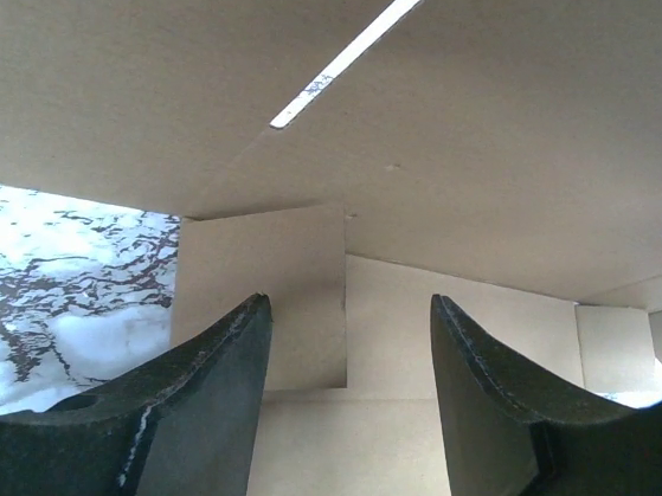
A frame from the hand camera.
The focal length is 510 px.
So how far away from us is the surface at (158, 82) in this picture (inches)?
4.5

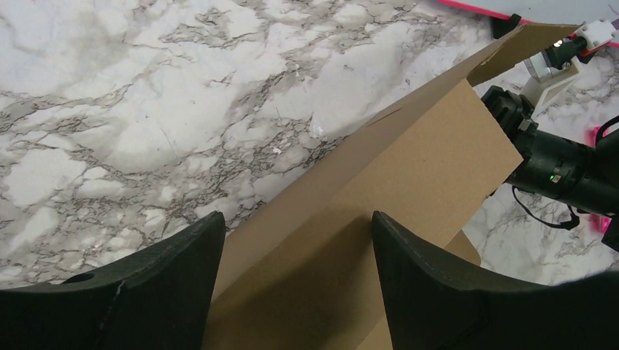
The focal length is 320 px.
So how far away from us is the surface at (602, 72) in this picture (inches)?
19.8

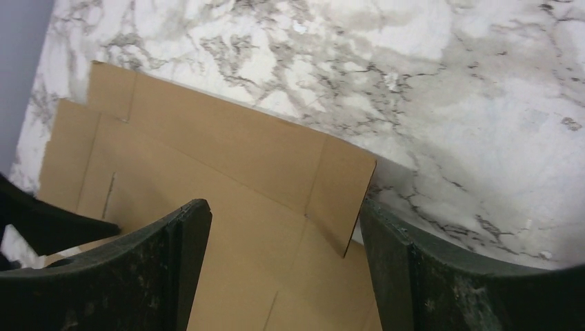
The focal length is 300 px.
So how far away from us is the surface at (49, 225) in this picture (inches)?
11.5

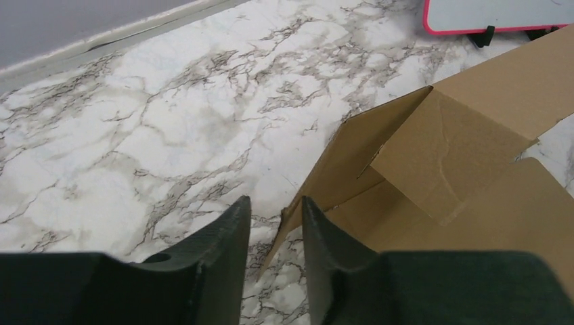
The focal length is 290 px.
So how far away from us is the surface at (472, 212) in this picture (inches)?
14.0

